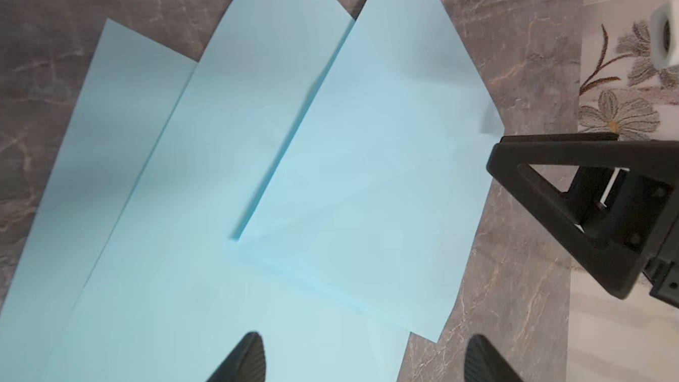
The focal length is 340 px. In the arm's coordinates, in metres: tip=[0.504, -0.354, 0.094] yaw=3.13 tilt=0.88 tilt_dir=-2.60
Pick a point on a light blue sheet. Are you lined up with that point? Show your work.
Light blue sheet: at (175, 296)
Where the gripper would land if lowered straight down: (235, 280)
Offset right in the picture ≈ -0.024 m
Offset up in the picture ≈ 0.001 m
Picture right, in the arm's axes = (cos(yaw), sin(yaw)) = (cos(3.13), sin(3.13)) = (-1.000, 0.012)
Picture up, in the arm's axes = (-sin(yaw), cos(yaw)) = (-0.012, -1.000)
Move = offset right × picture right + offset up × picture up = -0.024 × (-1.000, 0.012) + 0.001 × (-0.012, -1.000) = (0.024, -0.001) m
Target = tip + move = (0.504, -0.354) + (0.024, -0.001) = (0.528, -0.355) m
Length of the move = √(0.024² + (-0.001)²) = 0.024 m
Lined up (within 0.02 m)? 0.024 ≥ 0.02, so no
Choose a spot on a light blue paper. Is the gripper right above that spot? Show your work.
Light blue paper: at (363, 223)
Where the gripper would land if lowered straight down: (235, 280)
Offset right in the picture ≈ 0.077 m
Offset up in the picture ≈ 0.012 m
Picture right, in the arm's axes = (cos(yaw), sin(yaw)) = (cos(3.13), sin(3.13)) = (-1.000, 0.012)
Picture up, in the arm's axes = (-sin(yaw), cos(yaw)) = (-0.012, -1.000)
Move = offset right × picture right + offset up × picture up = 0.077 × (-1.000, 0.012) + 0.012 × (-0.012, -1.000) = (-0.077, -0.011) m
Target = tip + move = (0.504, -0.354) + (-0.077, -0.011) = (0.427, -0.365) m
Length of the move = √((-0.077)² + (-0.011)²) = 0.078 m
Lined up (within 0.02 m)? 0.078 ≥ 0.02, so no
